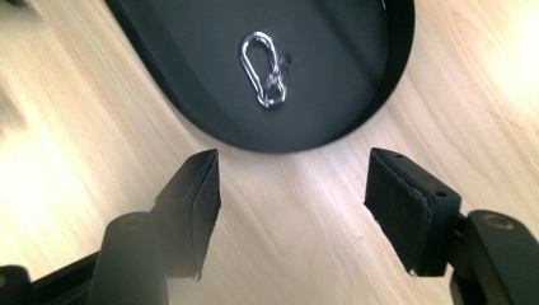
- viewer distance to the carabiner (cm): 18.1
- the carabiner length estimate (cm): 5.0
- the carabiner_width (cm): 2.1
